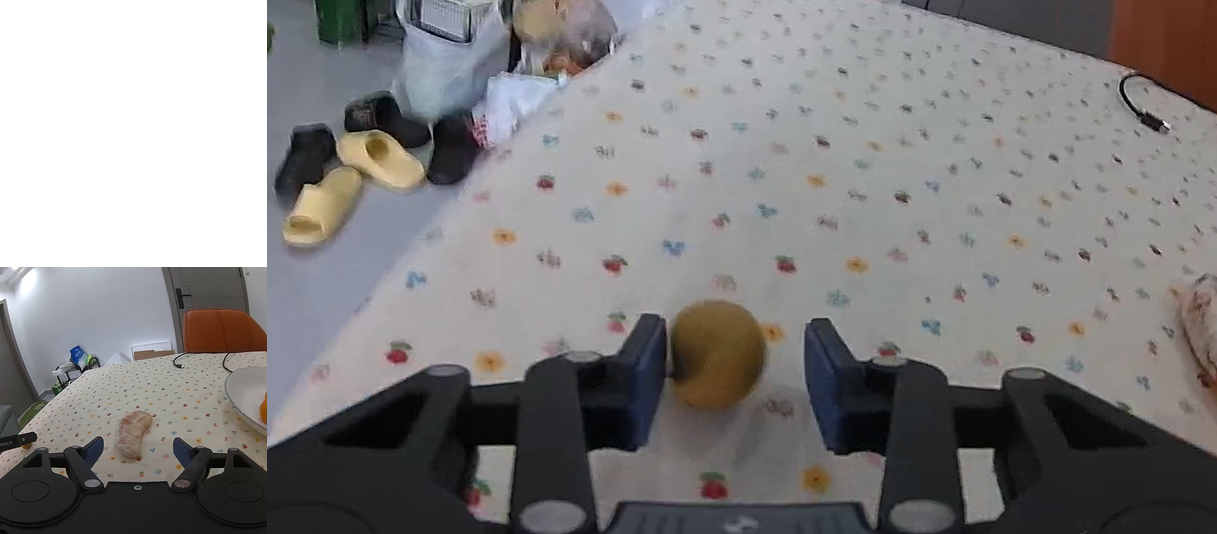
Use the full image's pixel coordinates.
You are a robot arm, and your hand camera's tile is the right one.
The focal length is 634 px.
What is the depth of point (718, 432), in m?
0.16
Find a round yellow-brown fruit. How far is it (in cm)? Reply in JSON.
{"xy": [718, 355], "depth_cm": 14.2}
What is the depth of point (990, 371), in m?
0.19
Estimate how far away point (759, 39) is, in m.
0.38
